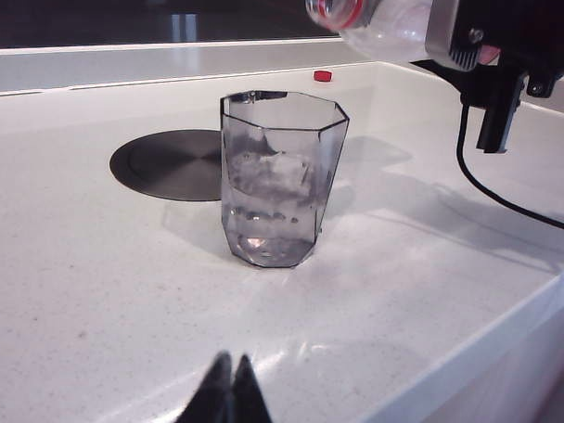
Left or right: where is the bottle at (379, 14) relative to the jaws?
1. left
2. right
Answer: 2
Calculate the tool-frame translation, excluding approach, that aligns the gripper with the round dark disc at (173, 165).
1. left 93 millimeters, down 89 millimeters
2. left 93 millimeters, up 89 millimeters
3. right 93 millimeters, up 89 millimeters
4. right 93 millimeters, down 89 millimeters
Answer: 1
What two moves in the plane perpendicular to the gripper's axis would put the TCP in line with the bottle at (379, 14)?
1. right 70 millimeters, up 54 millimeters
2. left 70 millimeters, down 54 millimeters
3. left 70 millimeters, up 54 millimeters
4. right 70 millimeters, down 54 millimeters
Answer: 1
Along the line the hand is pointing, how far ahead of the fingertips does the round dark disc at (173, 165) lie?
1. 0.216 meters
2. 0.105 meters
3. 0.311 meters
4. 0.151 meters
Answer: 3
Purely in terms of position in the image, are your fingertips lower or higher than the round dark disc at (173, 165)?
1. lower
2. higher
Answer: 1
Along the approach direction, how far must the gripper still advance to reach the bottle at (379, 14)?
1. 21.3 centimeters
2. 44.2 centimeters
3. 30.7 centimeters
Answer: 1
